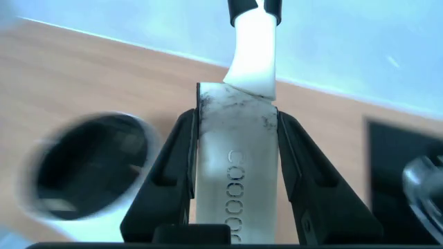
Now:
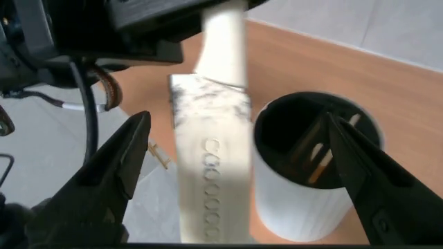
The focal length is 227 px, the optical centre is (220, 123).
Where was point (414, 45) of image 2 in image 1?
hidden
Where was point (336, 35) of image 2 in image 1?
[186, 54]
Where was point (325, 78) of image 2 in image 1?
[178, 94]
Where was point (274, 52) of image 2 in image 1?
[131, 73]
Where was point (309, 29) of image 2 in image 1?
[163, 49]
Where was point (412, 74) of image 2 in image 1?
hidden
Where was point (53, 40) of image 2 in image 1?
moved
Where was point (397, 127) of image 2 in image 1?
hidden
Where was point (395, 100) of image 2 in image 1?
hidden
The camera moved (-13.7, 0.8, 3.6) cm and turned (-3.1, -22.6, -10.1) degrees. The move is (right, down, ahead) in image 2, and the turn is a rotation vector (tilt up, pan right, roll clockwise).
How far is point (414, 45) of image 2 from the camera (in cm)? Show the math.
Match in image 1: hidden, so can't triangulate
Estimated depth ≈ 59.5 cm
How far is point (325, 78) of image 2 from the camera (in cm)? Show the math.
Match in image 1: (178, 94)
Lens distortion: small
With the camera's turn undone = (178, 94) rotated by (3.1, 22.6, 10.1) degrees = (275, 82)
Shift in x = 275 − 325 = -50 px
Pixels from centre = 275 − 220 = 55 px
Depth = (focal length × move right − pixels from centre × move ahead) ÷ shift = (227 × (-13.7) − 55 × 3.6) ÷ (-50) = (-3109.9 − 198) ÷ (-50) = -3307.9 ÷ (-50) = 66.2 cm
